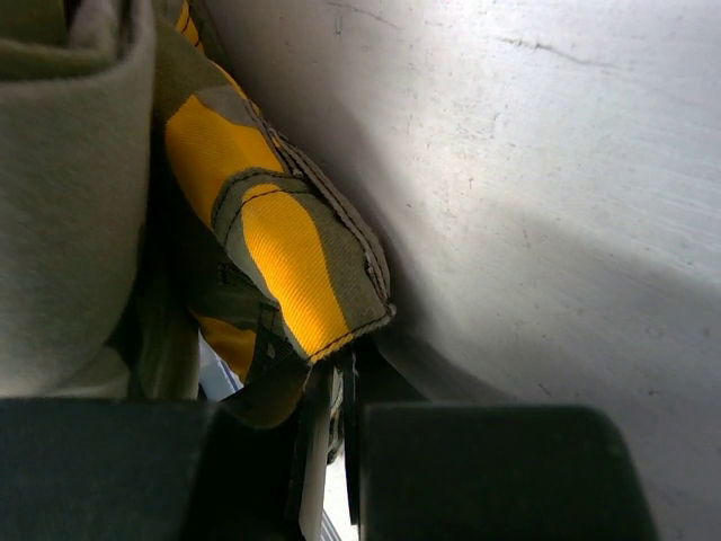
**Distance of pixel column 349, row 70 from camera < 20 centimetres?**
yes

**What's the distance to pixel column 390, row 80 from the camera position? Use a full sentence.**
The camera sees pixel column 390, row 80 at a depth of 9.5 centimetres.

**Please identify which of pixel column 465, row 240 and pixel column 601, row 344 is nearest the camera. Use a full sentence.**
Looking at pixel column 465, row 240 and pixel column 601, row 344, what sits nearer the lens is pixel column 601, row 344.

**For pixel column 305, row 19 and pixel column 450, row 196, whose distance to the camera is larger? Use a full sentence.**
Between pixel column 305, row 19 and pixel column 450, row 196, the more distant from the lens is pixel column 305, row 19.

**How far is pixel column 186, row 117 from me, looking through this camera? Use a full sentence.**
The distance from the camera to pixel column 186, row 117 comes out to 11.0 centimetres.

